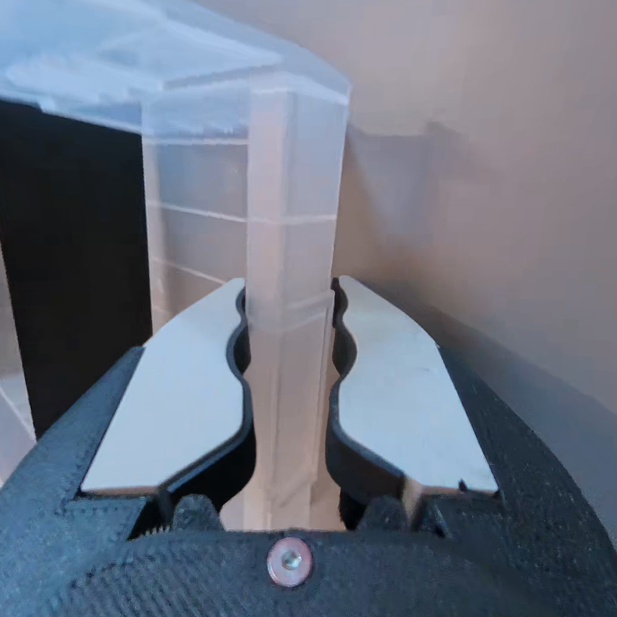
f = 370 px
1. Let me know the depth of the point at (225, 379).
8.3 centimeters.
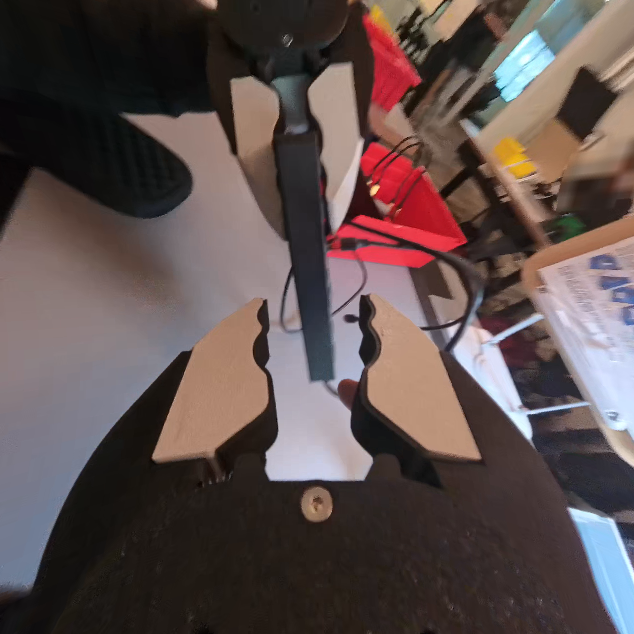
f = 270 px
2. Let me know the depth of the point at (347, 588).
4.0 centimeters.
